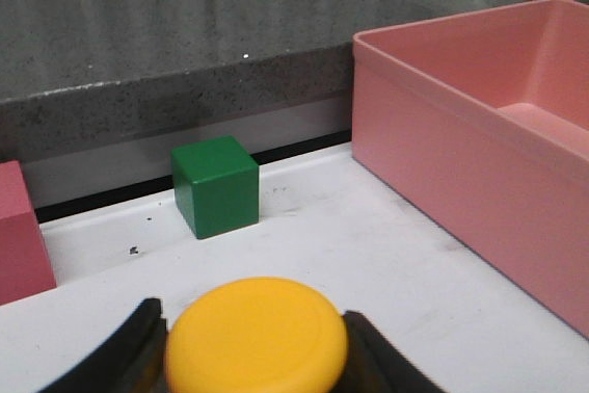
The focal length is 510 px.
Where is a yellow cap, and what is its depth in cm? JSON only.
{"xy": [258, 348], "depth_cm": 9.9}
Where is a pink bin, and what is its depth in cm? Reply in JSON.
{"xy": [472, 101], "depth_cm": 30.0}
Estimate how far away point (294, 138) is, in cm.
43.8
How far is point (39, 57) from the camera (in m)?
0.371
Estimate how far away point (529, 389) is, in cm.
26.4
